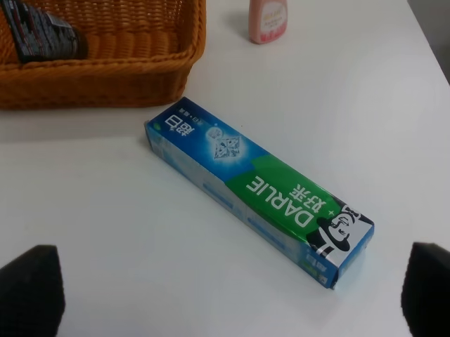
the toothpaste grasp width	3 inches.
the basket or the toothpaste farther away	The basket.
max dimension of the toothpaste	9 inches.
